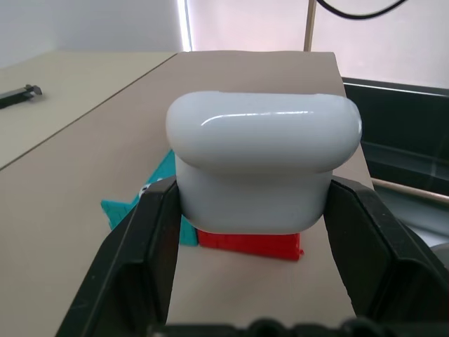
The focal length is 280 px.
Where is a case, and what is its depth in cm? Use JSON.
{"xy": [262, 171], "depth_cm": 7.5}
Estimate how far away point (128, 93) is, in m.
0.463
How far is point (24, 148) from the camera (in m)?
0.327
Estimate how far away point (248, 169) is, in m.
0.074
